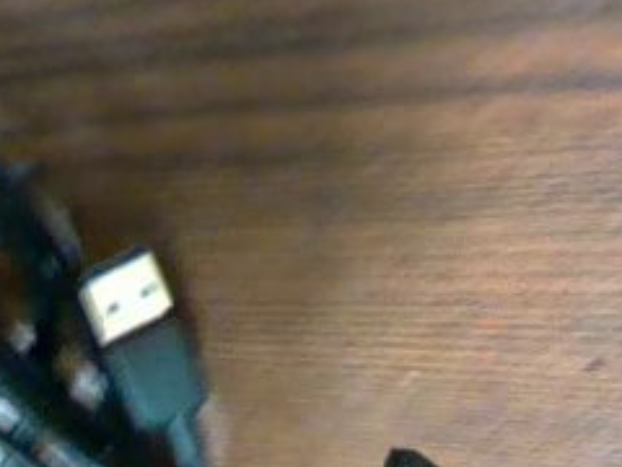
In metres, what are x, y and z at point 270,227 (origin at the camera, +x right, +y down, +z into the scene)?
(-0.008, -0.001, 0.152)

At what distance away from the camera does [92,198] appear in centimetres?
16.4

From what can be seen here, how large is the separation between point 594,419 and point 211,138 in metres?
0.076

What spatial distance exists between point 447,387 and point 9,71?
0.103 metres

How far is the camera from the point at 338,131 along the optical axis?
145 millimetres

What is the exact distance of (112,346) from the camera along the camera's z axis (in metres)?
0.145

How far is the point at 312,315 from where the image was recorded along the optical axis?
0.153 m

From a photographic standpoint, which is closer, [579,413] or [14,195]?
[579,413]

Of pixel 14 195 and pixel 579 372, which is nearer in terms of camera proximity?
pixel 579 372

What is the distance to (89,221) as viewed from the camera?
0.541 ft

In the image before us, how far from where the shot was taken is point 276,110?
147 millimetres

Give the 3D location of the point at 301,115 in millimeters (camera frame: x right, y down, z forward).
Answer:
(-2, -20, 146)

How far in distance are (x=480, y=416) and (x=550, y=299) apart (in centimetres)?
2.3

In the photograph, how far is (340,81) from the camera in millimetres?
143

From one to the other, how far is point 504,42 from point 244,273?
0.192 feet

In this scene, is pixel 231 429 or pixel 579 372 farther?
pixel 231 429

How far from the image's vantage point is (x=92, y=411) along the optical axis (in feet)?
0.532

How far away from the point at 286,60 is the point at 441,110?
1.06 inches

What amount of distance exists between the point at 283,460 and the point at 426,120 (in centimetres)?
6.8

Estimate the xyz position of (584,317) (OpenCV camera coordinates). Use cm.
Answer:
(4.0, 1.2, 13.9)

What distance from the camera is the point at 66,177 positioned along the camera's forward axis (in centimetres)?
16.5
